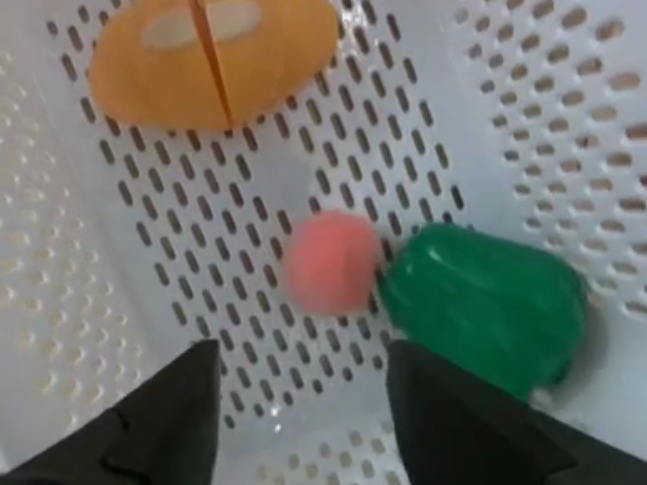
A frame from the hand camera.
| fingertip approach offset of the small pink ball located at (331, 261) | 0.051m |
